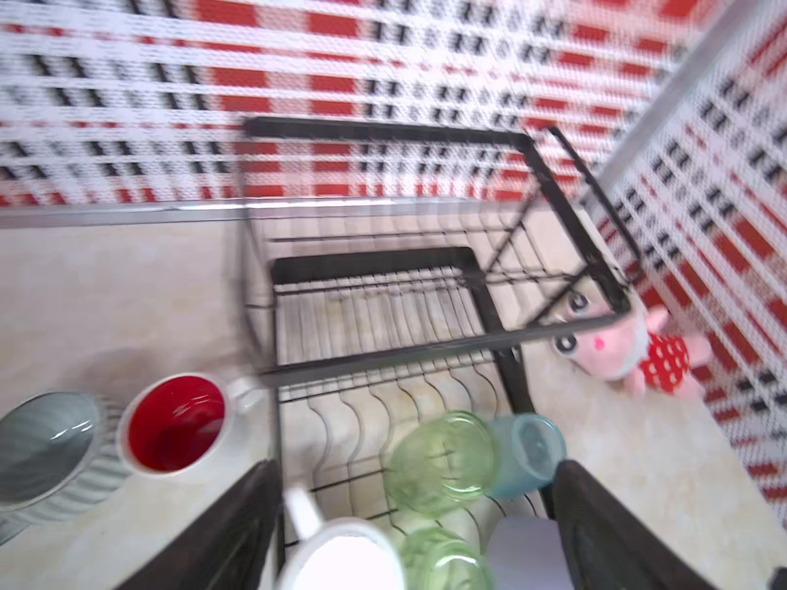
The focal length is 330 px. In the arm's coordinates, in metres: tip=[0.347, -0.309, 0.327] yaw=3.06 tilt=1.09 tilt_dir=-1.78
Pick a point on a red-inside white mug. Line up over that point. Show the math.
Red-inside white mug: at (176, 424)
Where the gripper would land: (352, 515)
Offset right in the image ≈ -0.180 m
Offset up in the image ≈ 0.077 m
Image right, in the arm's axes = (cos(yaw), sin(yaw)) = (cos(3.06), sin(3.06)) = (-0.997, 0.082)
Image up, in the arm's axes = (-sin(yaw), cos(yaw)) = (-0.082, -0.997)
Move = offset right * image right + offset up * image up = -0.180 * (-0.997, 0.082) + 0.077 * (-0.082, -0.997) = (0.173, -0.092) m
New position = tip + move = (0.347, -0.309) + (0.173, -0.092) = (0.520, -0.401) m
Distance to move = sqrt(0.173^2 + (-0.092)^2) = 0.196 m
Lined up to begin with (within 0.02 m)? 0.196 >= 0.02, so no
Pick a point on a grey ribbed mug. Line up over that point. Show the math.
Grey ribbed mug: at (38, 449)
Where the gripper would land: (352, 515)
Offset right in the image ≈ -0.281 m
Offset up in the image ≈ 0.048 m
Image right, in the arm's axes = (cos(yaw), sin(yaw)) = (cos(3.06), sin(3.06)) = (-0.997, 0.082)
Image up, in the arm's axes = (-sin(yaw), cos(yaw)) = (-0.082, -0.997)
Move = offset right * image right + offset up * image up = -0.281 * (-0.997, 0.082) + 0.048 * (-0.082, -0.997) = (0.276, -0.071) m
New position = tip + move = (0.347, -0.309) + (0.276, -0.071) = (0.623, -0.380) m
Distance to move = sqrt(0.276^2 + (-0.071)^2) = 0.285 m
Lined up to begin with (within 0.02 m)? 0.285 >= 0.02, so no
